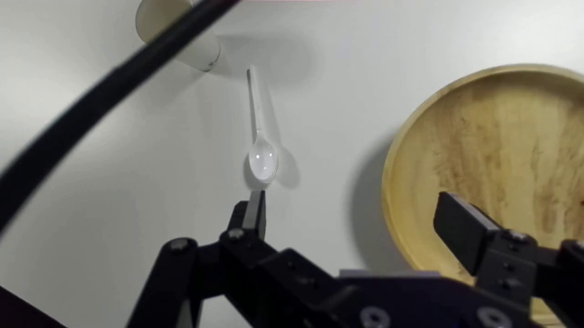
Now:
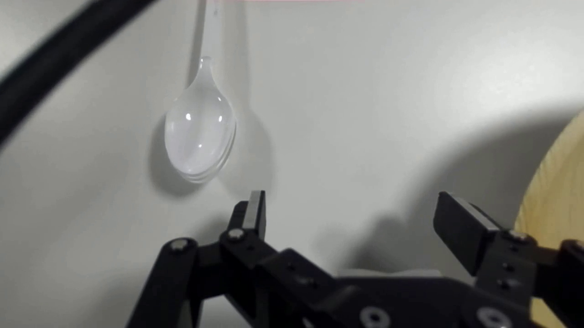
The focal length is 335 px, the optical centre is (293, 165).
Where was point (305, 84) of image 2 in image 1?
[306, 129]
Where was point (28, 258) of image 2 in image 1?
[200, 233]
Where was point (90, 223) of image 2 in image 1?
[223, 213]
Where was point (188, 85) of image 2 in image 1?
[253, 143]
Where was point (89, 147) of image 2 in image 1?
[215, 179]
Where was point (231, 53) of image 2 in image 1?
[269, 122]
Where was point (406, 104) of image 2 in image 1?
[357, 128]
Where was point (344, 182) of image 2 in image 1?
[334, 172]
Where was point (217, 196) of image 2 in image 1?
[277, 190]
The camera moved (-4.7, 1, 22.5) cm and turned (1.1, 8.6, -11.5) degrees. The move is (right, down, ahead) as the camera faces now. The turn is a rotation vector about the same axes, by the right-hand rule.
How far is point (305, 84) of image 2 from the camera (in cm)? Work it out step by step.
In image 1: (306, 129)
Lens distortion: small
Corrected for the turn = (306, 129) rotated by (-1.1, -8.6, 11.5) degrees = (262, 134)
Parallax in y = 134 − 84 = 50 px
Pixels from centre = 134 − 165 = -31 px
Depth = (focal length × move down − pixels from centre × move ahead) ÷ parallax = (335 × 1 − (-31) × 22.5) ÷ 50 = (335 − (-697.5)) ÷ 50 = 1032.5 ÷ 50 = 20.6 cm
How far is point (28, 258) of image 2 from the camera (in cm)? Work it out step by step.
In image 1: (200, 233)
Lens distortion: small
Corrected for the turn = (200, 233) rotated by (-1.1, -8.6, 11.5) degrees = (129, 217)
Parallax in x = 129 − 28 = 101 px
Pixels from centre = 129 − 293 = -164 px
Depth = (focal length × move right − pixels from centre × move ahead) ÷ parallax = (335 × (-4.7) − (-164) × 22.5) ÷ 101 = (-1574.5 − (-3690)) ÷ 101 = 2115.5 ÷ 101 = 20.9 cm
